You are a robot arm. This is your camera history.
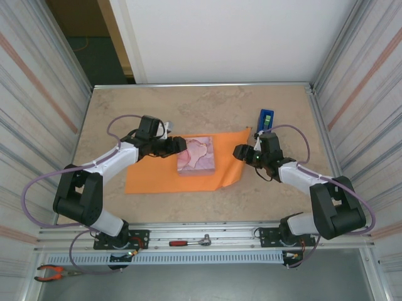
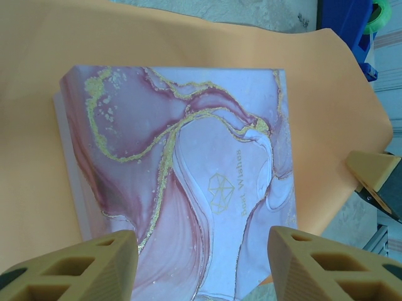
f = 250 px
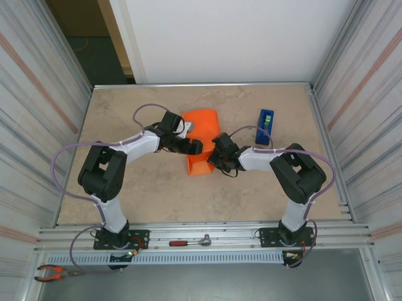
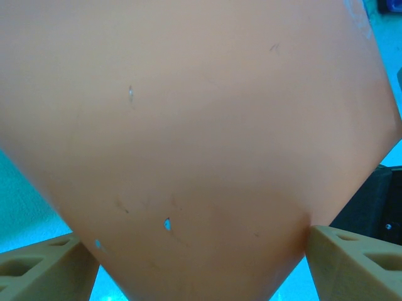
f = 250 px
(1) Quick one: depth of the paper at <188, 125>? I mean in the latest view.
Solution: 7.9 cm
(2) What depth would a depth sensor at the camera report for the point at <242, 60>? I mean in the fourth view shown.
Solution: 8.7 cm
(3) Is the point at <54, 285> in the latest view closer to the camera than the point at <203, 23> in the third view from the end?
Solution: yes
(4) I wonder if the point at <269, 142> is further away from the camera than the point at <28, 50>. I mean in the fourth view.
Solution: yes
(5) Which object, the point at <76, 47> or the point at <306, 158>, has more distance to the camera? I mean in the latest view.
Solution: the point at <306, 158>
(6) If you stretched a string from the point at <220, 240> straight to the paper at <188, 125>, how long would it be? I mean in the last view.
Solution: 4.1 cm
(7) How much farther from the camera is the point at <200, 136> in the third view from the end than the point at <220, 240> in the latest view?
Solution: 5.1 cm
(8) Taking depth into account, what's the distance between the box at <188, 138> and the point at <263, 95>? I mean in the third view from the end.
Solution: 7.0 cm
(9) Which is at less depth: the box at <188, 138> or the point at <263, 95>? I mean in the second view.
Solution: the box at <188, 138>
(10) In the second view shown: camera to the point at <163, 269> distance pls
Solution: 12.2 cm
